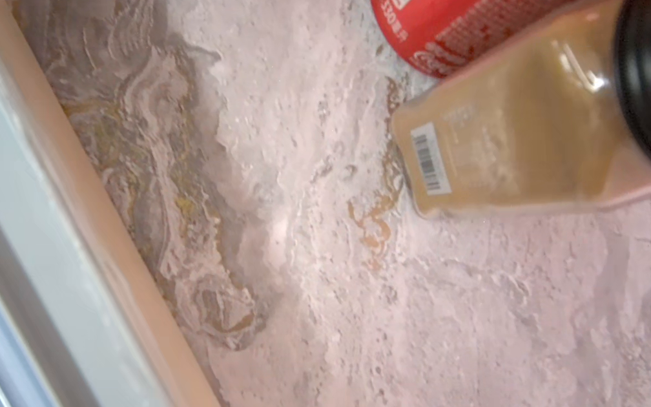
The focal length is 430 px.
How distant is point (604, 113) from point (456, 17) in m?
0.061

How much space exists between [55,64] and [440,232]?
15.3 cm

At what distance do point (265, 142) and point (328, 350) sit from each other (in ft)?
0.252

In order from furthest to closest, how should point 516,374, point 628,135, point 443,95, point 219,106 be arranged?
point 516,374 → point 219,106 → point 443,95 → point 628,135

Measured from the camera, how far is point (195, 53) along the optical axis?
0.156 meters

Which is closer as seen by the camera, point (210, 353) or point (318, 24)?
point (210, 353)

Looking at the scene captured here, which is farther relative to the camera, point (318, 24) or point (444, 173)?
point (318, 24)

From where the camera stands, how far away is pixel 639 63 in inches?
3.30

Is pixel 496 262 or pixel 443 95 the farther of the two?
pixel 496 262

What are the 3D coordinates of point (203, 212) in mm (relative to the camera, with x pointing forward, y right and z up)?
(153, -44, -3)

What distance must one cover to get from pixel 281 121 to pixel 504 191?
0.080 m

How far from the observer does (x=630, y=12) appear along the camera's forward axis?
0.087 metres

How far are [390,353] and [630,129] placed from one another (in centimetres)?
11.1

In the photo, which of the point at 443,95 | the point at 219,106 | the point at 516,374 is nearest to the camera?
the point at 443,95

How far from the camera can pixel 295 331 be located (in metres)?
0.160

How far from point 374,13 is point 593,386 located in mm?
174

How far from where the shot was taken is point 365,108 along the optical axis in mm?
174

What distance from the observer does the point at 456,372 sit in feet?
0.584

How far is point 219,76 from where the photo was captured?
15.8cm

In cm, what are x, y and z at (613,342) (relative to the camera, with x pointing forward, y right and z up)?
(20.1, 12.5, -5.8)

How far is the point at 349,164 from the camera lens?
170 millimetres

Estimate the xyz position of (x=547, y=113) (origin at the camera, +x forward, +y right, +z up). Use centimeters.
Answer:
(10.3, 4.9, 1.8)

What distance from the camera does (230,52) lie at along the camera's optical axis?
6.29 inches
